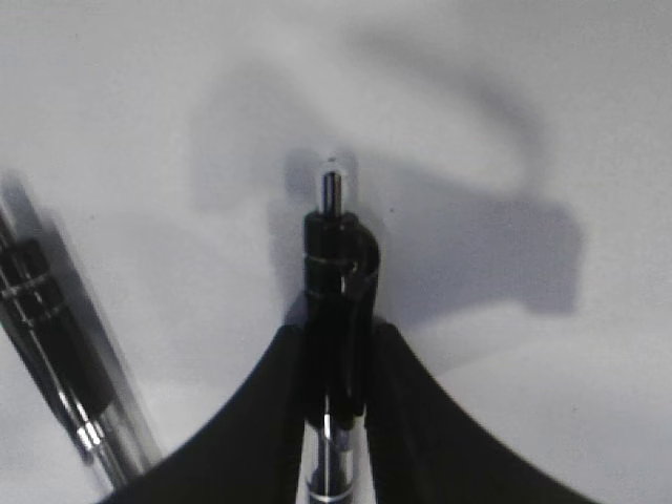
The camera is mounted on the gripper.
between the surface at (613, 40) and the surface at (515, 402) which is further from camera
Tell me briefly.
The surface at (515, 402) is further away.

Estimate the camera's range to the surface at (14, 207). Tell me briefly.
114 mm from the camera.

Compute the depth of the surface at (595, 179) in camera coordinates. Tell me briefly.
Depth: 104 mm.

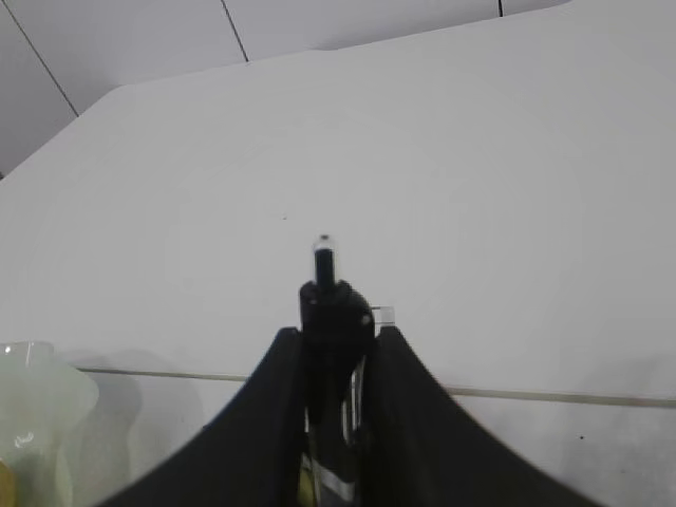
between the surface at (412, 320) and the surface at (123, 85) which is further from camera
Tell me briefly.
The surface at (123, 85) is further away.

Estimate the camera's range to the surface at (160, 91). Tell me briefly.
886 mm from the camera.

Compute the depth of the surface at (333, 321) in camera coordinates. Tell me briefly.
Depth: 109 mm.

